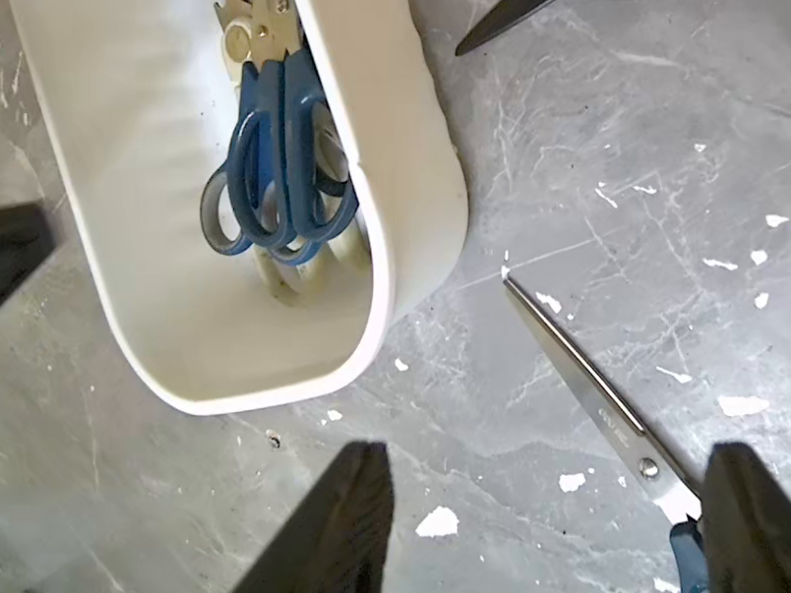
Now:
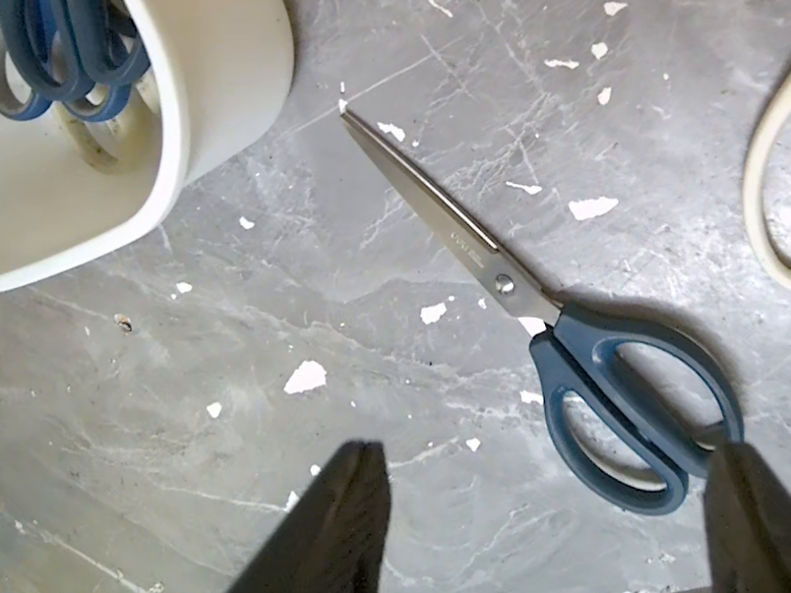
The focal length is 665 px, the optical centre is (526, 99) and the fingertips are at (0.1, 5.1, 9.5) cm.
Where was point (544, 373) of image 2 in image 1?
[683, 565]
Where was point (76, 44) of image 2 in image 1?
[289, 202]
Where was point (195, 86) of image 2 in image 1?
[399, 255]
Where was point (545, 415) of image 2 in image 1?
out of view
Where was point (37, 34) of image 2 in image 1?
[253, 185]
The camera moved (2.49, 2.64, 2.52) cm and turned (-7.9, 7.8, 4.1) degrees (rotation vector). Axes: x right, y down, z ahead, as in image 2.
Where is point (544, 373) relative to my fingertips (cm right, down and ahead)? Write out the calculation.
Match in image 1: (683, 565)
Lens distortion: small
Without the rotation = (683, 565) rotated by (7.9, -7.8, -4.1) degrees = (608, 423)
Shift in x = 608 - 544 = 64 px
Pixels from centre = 608 - 526 = 82 px
Depth = (focal length * move right - pixels from centre * move ahead) / shift = (665 * 2.49 - 82 * 2.52) / 64 = (1655.85 - 206.64) / 64 = 1449.21 / 64 = 22.6 cm
Right of the camera ≈ 0.6 cm
Down from the camera ≈ 8.7 cm
Offset = (right, down, depth) - fingertips = (0.6, 8.7, 22.6) - (0.1, 5.1, 9.5) = (0.5, 3.6, 13.1) cm
Between the fingers? no
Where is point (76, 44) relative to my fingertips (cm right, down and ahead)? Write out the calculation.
Match in image 1: (289, 202)
Lens distortion: small
Without the rotation = (289, 202) rotated by (7.9, -7.8, -4.1) degrees = (191, 133)
Shift in x = 191 - 76 = 115 px
Pixels from centre = 191 - 526 = -335 px
Depth = (focal length * move right - pixels from centre * move ahead) / shift = (665 * 2.49 - (-335) * 2.52) / 115 = (1655.85 - (-844.2)) / 115 = 2500.05 / 115 = 21.7 cm
Right of the camera = (x - centre x) * depth / focal length = (76 - 526) * 21.7 / 665 = -14.7 cm
Down from the camera = (y - centre y) * depth / focal length = (44 - 99) * 21.7 / 665 = -1.8 cm
Offset = (right, down, depth) - fingertips = (-14.7, -1.8, 21.7) - (0.1, 5.1, 9.5) = (-14.8, -6.9, 12.2) cm
Between the fingers? no
